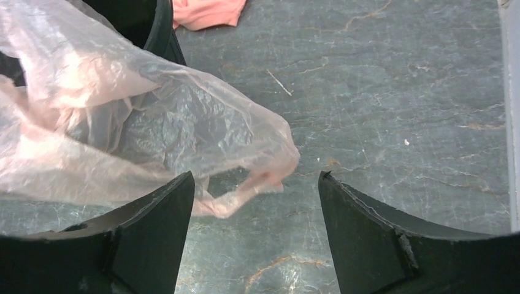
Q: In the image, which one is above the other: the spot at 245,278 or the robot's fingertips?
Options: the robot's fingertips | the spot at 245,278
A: the robot's fingertips
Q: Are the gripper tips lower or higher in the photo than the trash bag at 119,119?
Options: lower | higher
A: lower
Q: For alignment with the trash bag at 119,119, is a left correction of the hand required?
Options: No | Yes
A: Yes
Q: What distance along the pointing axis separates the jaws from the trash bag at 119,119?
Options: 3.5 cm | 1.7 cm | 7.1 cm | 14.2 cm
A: 3.5 cm
